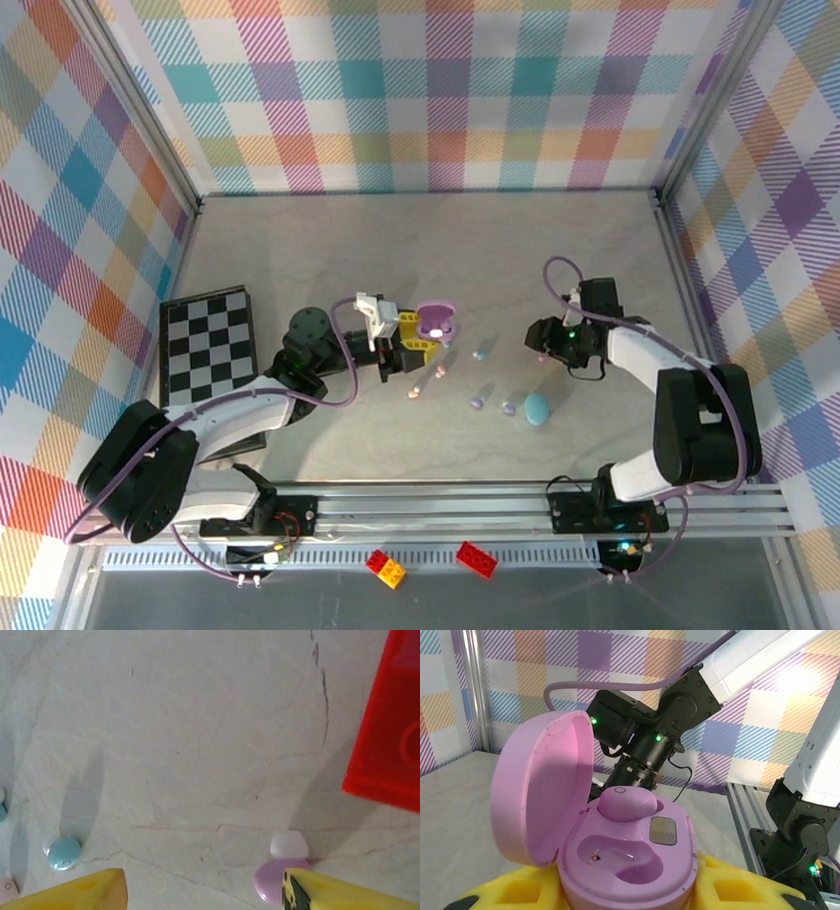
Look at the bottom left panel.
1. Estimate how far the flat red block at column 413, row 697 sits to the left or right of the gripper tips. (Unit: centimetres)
4.8 right
